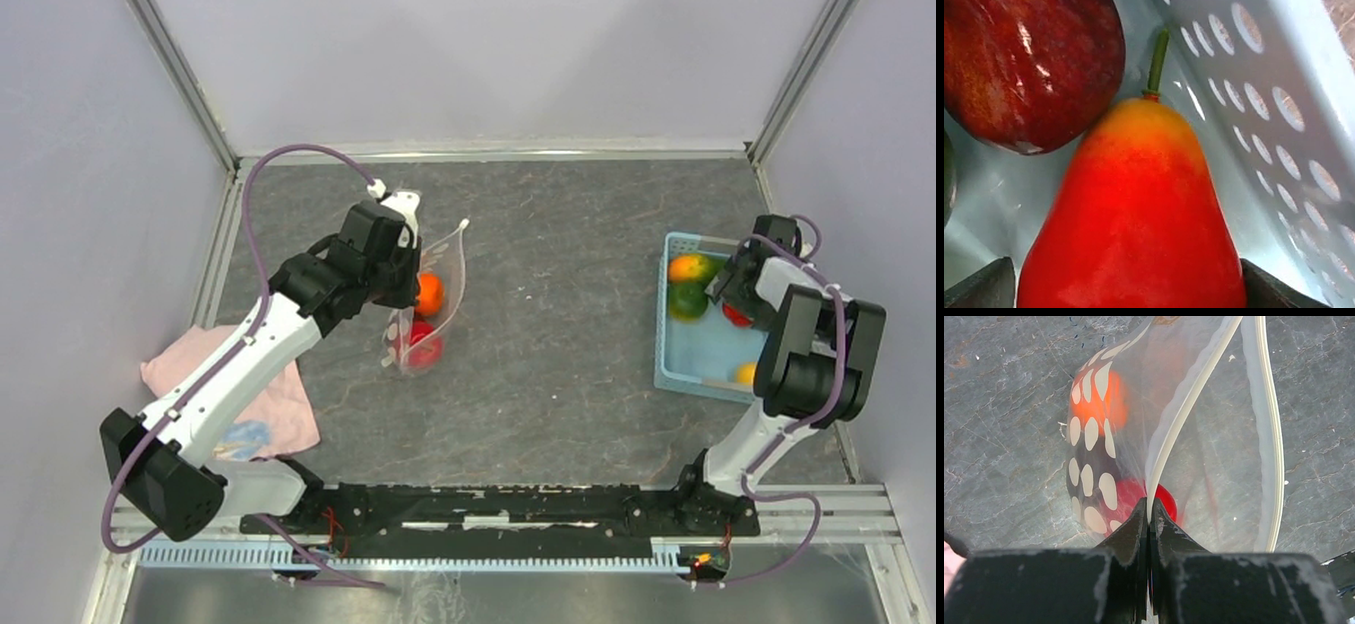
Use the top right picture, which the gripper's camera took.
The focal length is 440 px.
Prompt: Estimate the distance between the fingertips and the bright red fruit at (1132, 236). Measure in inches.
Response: 1.9 inches

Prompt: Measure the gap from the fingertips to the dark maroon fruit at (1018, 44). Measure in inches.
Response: 3.2 inches

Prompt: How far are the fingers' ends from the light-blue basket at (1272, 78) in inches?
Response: 3.5 inches

